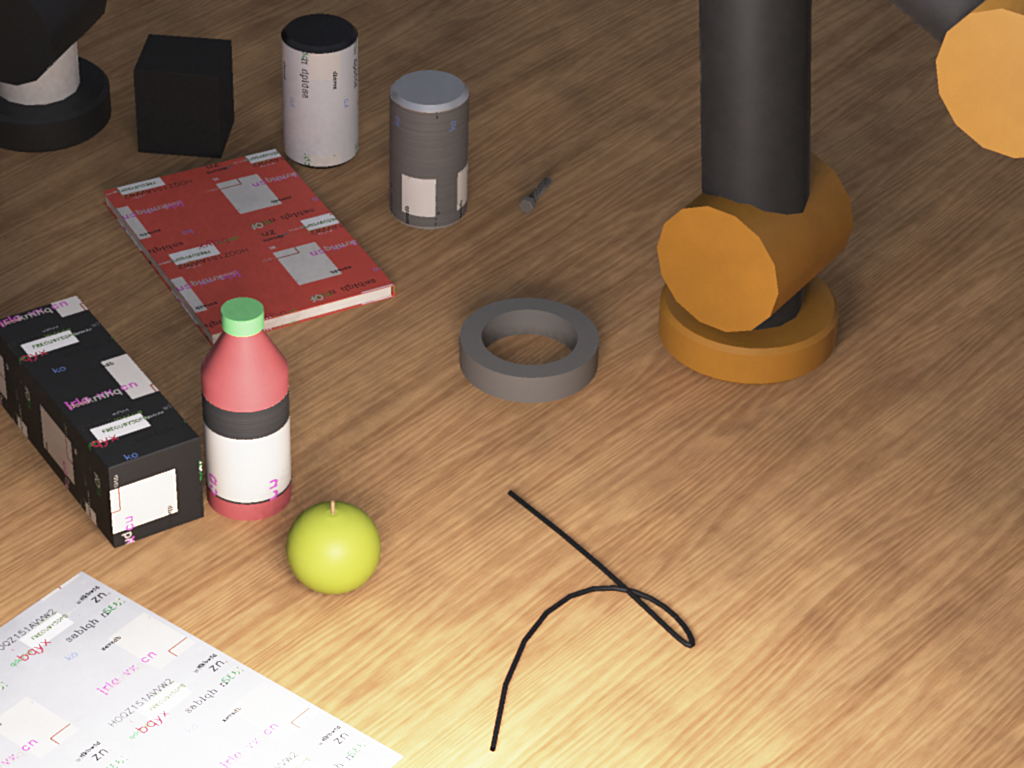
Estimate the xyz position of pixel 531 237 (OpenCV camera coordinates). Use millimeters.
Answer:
(17, -124, 2314)

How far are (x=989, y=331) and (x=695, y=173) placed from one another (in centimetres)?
32.5

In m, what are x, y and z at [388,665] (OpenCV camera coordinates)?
(-0.085, 0.193, 1.874)

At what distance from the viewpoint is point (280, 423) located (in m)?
1.962

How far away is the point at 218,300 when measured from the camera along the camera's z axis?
2.204m

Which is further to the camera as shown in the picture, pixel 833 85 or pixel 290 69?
pixel 833 85

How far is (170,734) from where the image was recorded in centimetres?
181.3

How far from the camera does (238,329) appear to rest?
1916mm

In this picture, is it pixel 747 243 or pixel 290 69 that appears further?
pixel 290 69

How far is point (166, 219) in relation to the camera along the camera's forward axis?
2.299 m

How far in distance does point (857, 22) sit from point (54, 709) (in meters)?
1.176

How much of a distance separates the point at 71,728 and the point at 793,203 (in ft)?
2.257

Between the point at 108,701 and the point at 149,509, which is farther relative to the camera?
the point at 149,509

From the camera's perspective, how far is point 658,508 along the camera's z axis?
2.021 metres

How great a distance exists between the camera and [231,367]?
1927 mm

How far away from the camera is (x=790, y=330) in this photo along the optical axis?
215.1cm

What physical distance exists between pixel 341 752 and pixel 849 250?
0.737m
